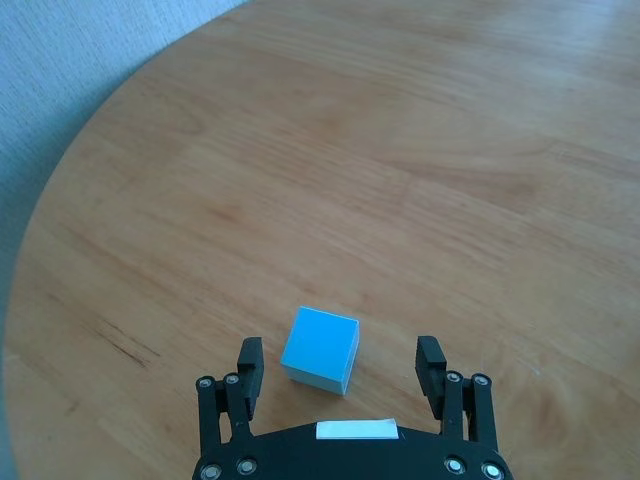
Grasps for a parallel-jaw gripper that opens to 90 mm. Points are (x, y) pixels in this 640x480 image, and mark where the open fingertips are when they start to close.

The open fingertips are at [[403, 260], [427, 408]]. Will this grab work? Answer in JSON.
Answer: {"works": false, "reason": "misses"}

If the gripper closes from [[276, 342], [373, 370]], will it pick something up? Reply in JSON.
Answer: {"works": true}

